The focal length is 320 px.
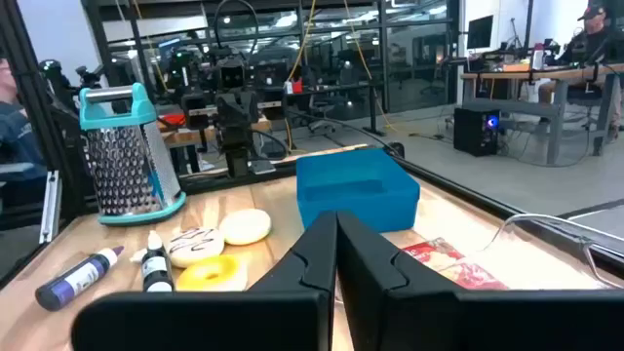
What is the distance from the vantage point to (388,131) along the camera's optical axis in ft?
15.556

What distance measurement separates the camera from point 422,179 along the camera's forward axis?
26.54 inches

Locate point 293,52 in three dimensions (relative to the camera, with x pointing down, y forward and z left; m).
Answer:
(-1.762, 4.622, 0.237)

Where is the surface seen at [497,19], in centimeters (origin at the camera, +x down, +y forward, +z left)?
(-185.8, 381.1, -228.1)

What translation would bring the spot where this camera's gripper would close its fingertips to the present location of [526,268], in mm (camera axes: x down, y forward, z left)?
(95, 263, -247)

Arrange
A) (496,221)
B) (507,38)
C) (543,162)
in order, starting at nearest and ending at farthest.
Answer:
(496,221) < (543,162) < (507,38)

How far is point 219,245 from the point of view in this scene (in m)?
0.461

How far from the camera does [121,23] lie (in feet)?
10.561

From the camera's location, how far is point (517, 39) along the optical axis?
373.5cm

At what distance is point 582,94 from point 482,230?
11.215 feet

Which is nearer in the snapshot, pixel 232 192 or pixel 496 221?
pixel 496 221

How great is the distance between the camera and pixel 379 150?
26.56 inches

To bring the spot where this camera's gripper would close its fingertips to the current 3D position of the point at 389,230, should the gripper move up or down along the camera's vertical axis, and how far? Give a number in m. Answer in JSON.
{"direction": "down", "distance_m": 0.069}

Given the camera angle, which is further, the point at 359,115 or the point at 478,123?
the point at 359,115

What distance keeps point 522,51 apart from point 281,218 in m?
3.715

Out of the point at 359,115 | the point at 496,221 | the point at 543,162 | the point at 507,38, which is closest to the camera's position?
the point at 496,221

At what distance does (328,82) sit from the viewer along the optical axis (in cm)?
483.9

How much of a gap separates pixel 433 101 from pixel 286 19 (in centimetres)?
276.6

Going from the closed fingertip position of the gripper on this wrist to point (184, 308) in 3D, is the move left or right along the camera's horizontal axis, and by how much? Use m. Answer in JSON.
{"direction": "left", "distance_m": 0.024}

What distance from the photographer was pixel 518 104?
3.052 m

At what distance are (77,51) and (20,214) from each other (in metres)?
3.288

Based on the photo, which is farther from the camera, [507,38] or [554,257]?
[507,38]

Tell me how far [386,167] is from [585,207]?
226.8cm

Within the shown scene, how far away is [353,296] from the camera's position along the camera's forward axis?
3.20 inches

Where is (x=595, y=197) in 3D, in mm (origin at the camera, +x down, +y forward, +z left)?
(174, 2211, -2013)

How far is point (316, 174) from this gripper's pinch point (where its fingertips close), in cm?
58.0

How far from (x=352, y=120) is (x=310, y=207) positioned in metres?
4.773
